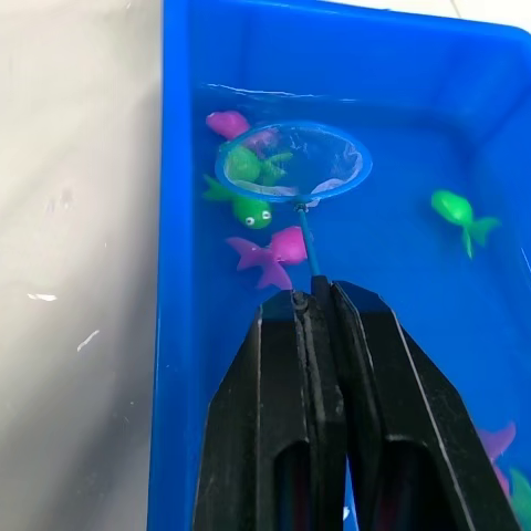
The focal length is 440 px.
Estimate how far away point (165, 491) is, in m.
0.10
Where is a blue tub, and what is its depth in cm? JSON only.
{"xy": [458, 105], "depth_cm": 25.2}
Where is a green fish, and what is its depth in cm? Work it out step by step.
Position in the image: (453, 207)
Opposite edges: (439, 190), (485, 240)
Size in the image = sqrt((485 - 439)**2 + (240 - 190)**2) = 68 px
True size ~ 3.7 cm
Depth = focal length * true size / size in the image = 440 * 3.7 / 68 = 23.9 cm
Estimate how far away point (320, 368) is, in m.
0.07
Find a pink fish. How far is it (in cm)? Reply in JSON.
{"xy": [285, 249], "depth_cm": 19.6}
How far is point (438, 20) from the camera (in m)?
0.22
